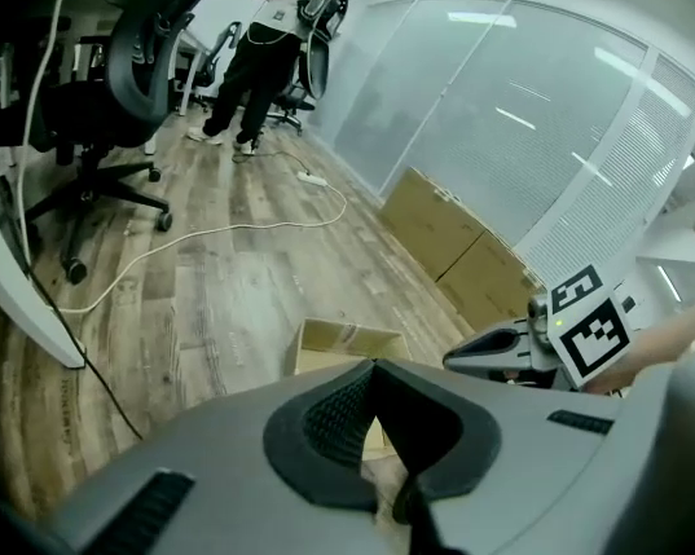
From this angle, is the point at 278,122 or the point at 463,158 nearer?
the point at 463,158

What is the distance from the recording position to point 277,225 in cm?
87.7

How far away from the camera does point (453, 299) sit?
1087 millimetres

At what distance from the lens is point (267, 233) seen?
816mm

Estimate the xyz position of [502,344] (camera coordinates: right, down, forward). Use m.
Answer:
(0.194, 0.089, 0.198)

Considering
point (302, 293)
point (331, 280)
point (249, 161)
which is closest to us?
point (302, 293)

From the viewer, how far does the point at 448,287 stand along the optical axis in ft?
3.62

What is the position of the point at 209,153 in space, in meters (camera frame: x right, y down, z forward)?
(-0.956, -0.816, 1.053)

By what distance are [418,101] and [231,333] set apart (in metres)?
2.09

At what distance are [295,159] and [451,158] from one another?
1326mm

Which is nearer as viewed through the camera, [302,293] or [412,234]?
[302,293]

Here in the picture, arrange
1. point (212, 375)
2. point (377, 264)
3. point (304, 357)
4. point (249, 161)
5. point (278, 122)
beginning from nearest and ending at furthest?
point (212, 375) → point (304, 357) → point (377, 264) → point (249, 161) → point (278, 122)

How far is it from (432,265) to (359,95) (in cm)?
222.5

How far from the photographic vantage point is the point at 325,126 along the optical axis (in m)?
2.32

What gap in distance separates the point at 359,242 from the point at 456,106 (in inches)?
53.04

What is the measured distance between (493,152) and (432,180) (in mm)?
476

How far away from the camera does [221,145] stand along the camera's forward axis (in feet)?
3.95

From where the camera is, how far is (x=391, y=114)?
1.52 metres

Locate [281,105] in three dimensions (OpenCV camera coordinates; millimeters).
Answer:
(-927, -2230, 2011)

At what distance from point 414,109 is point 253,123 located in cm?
134.5

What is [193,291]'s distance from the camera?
1.673 ft

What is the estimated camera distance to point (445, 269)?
110.3 centimetres
